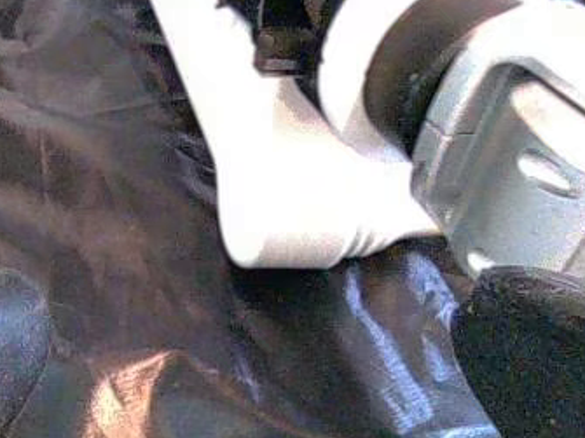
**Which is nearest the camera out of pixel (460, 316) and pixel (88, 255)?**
pixel (460, 316)

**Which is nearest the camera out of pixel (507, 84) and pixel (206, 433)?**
pixel (507, 84)

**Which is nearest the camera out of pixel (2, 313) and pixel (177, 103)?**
pixel (2, 313)

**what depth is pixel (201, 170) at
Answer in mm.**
It's about 347 mm away.

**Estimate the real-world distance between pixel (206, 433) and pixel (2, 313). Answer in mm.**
Approximately 155 mm.

